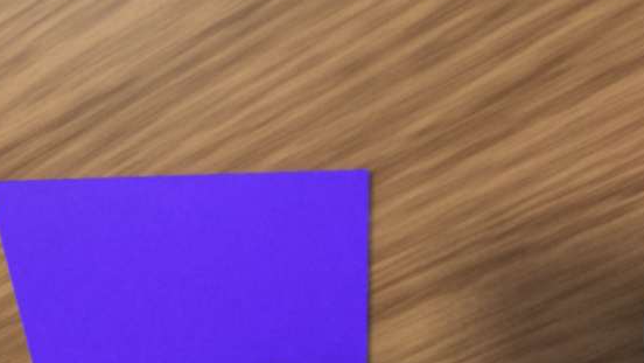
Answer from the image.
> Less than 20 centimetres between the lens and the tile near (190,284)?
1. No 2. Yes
2.
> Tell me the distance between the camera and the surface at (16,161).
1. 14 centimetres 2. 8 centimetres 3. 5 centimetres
2.
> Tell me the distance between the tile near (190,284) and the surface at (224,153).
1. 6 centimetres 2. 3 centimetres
2.
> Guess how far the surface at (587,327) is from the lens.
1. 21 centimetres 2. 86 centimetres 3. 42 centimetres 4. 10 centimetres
4.
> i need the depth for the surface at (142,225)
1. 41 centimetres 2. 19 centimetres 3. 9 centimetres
3.
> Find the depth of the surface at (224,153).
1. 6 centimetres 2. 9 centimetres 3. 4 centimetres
2.
